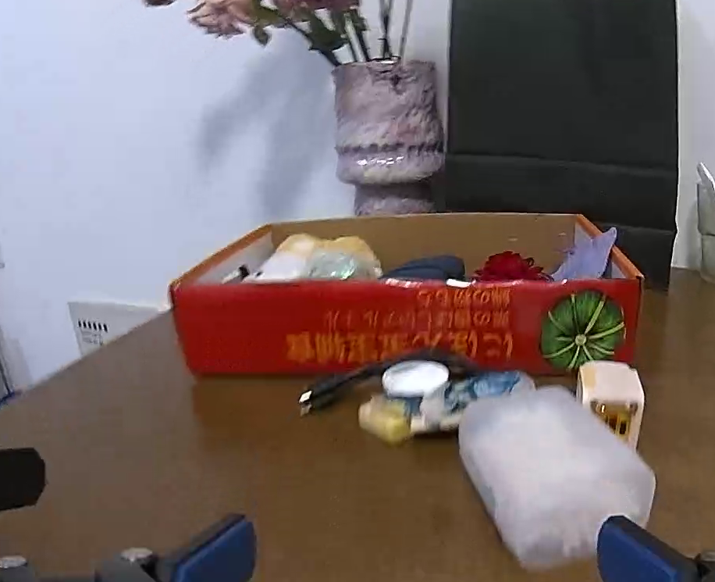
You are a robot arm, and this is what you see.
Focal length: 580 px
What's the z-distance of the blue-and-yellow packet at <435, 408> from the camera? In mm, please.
317 mm
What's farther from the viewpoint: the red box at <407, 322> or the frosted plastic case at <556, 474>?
the red box
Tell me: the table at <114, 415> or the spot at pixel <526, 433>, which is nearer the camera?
the spot at pixel <526, 433>
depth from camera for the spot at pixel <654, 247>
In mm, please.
531 mm
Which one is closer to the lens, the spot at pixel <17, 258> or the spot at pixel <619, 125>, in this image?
the spot at pixel <619, 125>
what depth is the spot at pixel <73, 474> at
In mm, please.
312 mm
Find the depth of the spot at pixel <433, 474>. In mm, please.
284 mm
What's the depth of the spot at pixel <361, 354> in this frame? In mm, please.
390 mm
